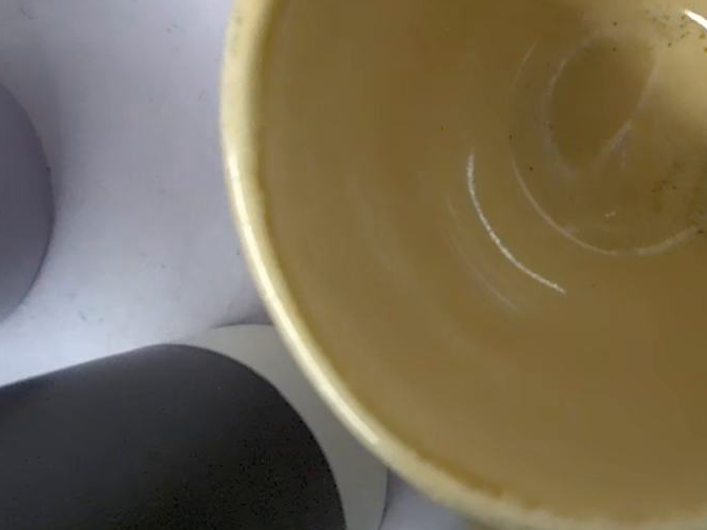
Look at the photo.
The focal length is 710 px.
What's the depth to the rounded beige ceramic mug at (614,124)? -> The depth is 135 millimetres.
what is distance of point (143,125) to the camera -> About 202 millimetres from the camera.
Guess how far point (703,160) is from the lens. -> Depth: 129 millimetres.
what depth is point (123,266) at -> That's 211 millimetres.
